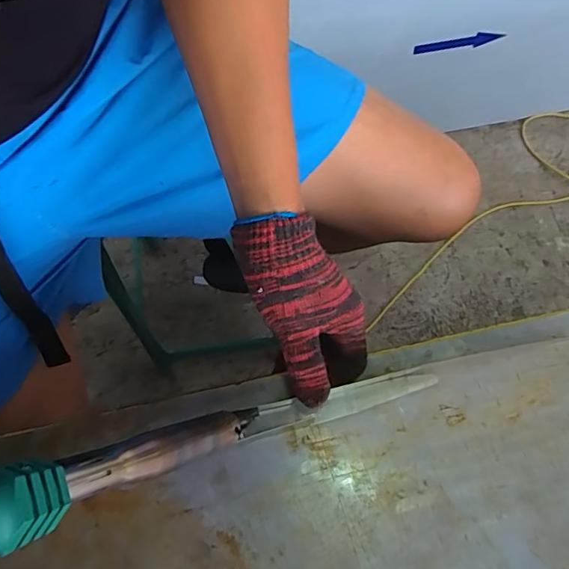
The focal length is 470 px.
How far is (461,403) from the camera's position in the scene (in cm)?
35.9

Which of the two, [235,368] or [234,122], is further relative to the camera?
[235,368]

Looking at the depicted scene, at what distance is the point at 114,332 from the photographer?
3.772 ft

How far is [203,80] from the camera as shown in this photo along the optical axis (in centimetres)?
33.1

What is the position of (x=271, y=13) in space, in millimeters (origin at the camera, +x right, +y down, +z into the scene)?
(-9, -181, 318)

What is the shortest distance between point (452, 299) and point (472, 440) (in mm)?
878

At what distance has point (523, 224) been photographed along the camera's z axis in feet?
4.129

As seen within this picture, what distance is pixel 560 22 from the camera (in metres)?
1.155

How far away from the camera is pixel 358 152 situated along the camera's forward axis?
448mm

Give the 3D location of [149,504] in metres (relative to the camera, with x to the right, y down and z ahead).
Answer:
(-0.097, 0.158, 0.334)

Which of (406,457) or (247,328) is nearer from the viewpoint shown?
(406,457)

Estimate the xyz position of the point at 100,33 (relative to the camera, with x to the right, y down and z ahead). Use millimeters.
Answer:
(-144, -197, 374)

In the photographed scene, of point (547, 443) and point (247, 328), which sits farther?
point (247, 328)

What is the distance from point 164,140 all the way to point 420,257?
0.925 m

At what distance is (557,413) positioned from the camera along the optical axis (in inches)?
13.93

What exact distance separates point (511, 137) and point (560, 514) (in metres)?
1.270

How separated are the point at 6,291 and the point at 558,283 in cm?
121.7

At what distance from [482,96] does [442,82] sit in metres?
0.118

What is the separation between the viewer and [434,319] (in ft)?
3.810

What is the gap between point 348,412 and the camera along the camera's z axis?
1.176 feet

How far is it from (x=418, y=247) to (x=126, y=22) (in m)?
0.978
